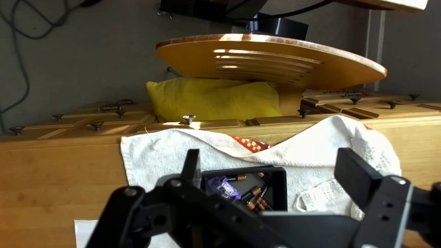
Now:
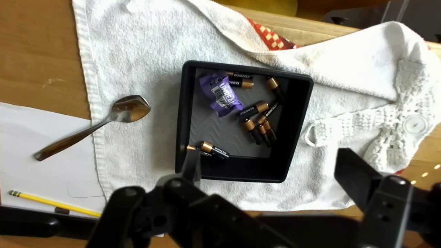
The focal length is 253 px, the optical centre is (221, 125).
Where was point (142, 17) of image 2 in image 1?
[164, 150]
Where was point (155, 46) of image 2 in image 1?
[174, 165]
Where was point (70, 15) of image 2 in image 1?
[120, 158]
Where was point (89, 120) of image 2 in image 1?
hidden
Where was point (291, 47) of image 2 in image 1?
[266, 148]
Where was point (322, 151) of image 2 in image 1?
hidden
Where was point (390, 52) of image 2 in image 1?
[341, 134]
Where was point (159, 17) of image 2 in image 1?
[174, 147]
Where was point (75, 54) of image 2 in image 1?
[125, 180]
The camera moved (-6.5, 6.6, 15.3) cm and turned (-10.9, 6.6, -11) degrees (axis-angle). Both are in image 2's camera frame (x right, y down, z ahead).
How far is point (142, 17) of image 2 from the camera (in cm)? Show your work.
In image 1: (164, 150)
Lens distortion: small
Corrected for the turn = (164, 150) rotated by (10.9, -6.6, 11) degrees = (133, 87)
Shift in y = 87 − 17 = 70 px
Pixels from centre = 87 − 125 = -38 px
Depth = (focal length × move down − pixels from centre × move ahead) / shift = (253 × 6.6 − (-38) × 15.3) / 70 = (1669.8 − (-581.4)) / 70 = 2251.2 / 70 = 32.2 cm
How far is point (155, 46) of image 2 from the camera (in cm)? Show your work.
In image 1: (174, 165)
Lens distortion: small
Corrected for the turn = (174, 165) rotated by (10.9, -6.6, 11) degrees = (141, 105)
Shift in y = 105 − 46 = 59 px
Pixels from centre = 105 − 125 = -20 px
Depth = (focal length × move down − pixels from centre × move ahead) / shift = (253 × 6.6 − (-20) × 15.3) / 59 = (1669.8 − (-306)) / 59 = 1975.8 / 59 = 33.5 cm
